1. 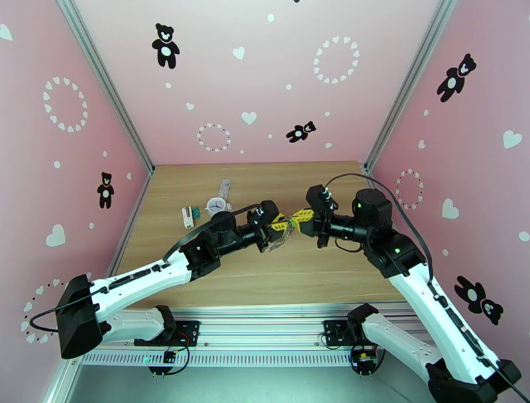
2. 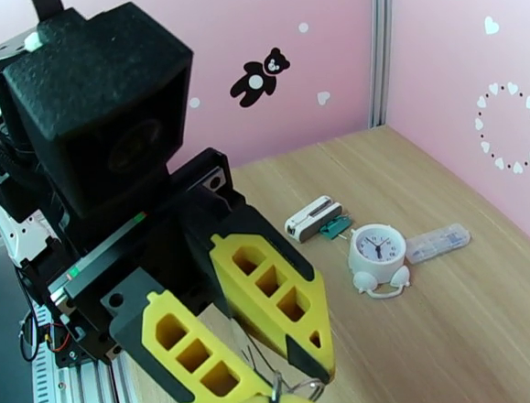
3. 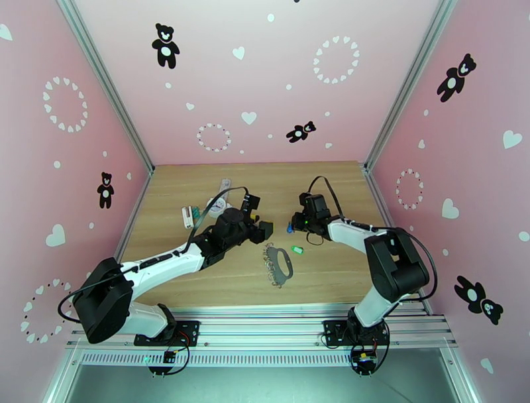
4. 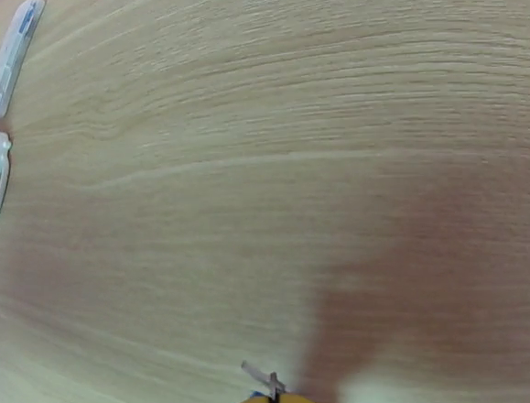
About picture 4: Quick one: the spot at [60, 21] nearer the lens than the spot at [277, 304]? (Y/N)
N.
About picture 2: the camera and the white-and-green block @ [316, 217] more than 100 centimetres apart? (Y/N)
N.
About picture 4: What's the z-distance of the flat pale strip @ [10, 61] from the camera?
27.8 centimetres.
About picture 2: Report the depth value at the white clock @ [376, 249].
56.2 centimetres.
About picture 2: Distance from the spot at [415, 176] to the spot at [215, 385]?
71.7 centimetres.
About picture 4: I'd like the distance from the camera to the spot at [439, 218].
12.0 centimetres.
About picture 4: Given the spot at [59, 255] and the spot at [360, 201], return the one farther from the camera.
The spot at [59, 255].
